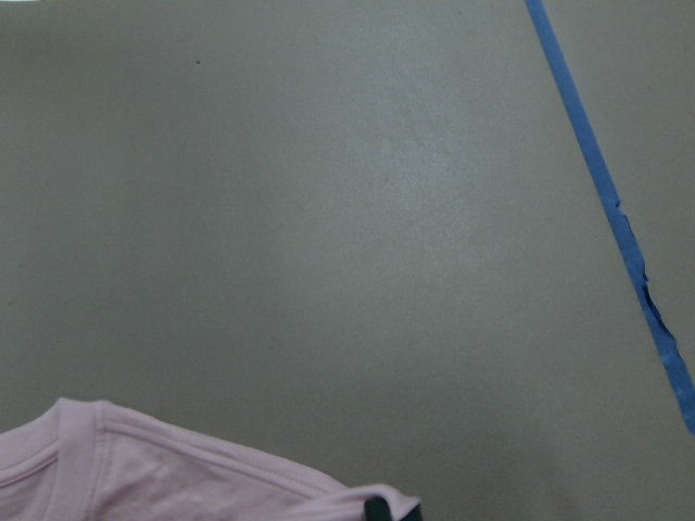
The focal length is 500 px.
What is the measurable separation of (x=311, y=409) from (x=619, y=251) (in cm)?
17.7

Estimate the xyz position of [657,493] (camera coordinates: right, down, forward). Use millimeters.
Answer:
(136, 104, 221)

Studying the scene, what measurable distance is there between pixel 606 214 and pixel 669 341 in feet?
0.231

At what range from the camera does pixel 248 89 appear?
307mm

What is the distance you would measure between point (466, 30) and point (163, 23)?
0.196 metres

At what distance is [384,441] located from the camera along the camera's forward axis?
0.234 metres

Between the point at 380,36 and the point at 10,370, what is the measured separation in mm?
282

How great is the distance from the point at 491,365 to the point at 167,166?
0.687 ft

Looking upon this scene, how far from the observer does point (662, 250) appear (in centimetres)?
25.8

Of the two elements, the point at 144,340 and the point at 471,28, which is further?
the point at 471,28

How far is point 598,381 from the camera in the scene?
23.8 centimetres

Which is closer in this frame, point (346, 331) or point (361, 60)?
point (346, 331)

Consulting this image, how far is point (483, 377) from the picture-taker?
9.52 inches

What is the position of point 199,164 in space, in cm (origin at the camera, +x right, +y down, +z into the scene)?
(-8.7, -5.5, 29.1)

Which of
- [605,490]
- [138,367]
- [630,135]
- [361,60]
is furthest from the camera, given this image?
[361,60]

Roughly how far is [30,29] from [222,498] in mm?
322

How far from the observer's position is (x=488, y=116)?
0.291 m

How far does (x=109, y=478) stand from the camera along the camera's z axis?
232 millimetres

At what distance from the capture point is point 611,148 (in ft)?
0.918

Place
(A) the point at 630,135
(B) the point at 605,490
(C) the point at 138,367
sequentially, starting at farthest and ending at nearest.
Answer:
(A) the point at 630,135 > (C) the point at 138,367 > (B) the point at 605,490

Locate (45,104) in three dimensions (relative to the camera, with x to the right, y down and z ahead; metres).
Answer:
(-0.189, -0.096, 0.312)

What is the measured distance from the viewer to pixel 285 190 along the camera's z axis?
0.282 m

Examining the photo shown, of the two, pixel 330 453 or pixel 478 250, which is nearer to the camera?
pixel 330 453
